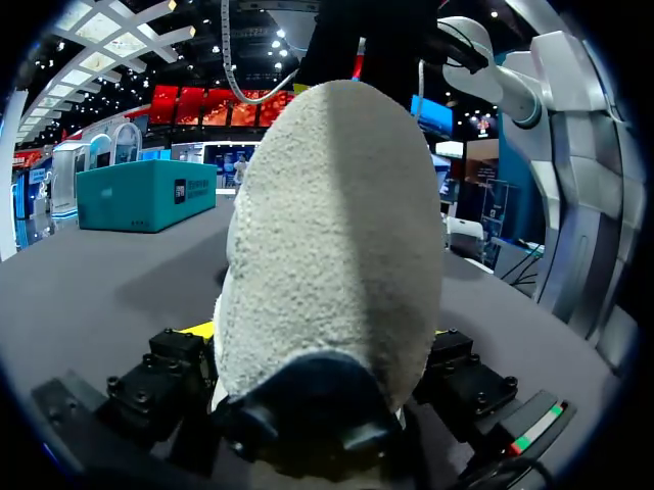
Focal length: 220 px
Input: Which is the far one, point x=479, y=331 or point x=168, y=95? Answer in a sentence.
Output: The more distant is point x=168, y=95.
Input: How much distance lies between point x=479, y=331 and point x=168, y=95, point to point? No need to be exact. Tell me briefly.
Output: Roughly 632 cm in a straight line.
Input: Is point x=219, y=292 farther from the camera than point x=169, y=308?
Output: yes
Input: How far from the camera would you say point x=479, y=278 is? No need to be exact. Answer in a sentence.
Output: The depth is 27 cm.
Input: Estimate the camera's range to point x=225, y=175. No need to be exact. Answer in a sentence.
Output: That's 469 cm.
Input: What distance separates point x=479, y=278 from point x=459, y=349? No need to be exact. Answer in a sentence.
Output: It comes to 29 cm.
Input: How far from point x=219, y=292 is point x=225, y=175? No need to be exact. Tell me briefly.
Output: Around 530 cm, point to point.
